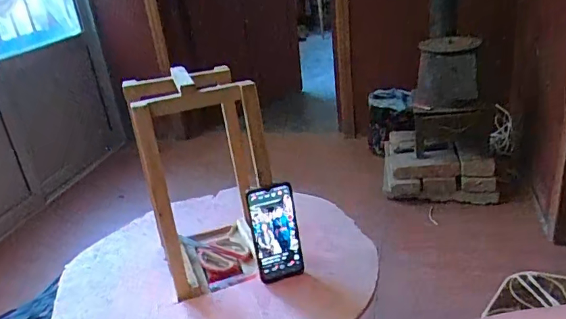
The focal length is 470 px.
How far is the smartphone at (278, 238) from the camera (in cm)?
76.2
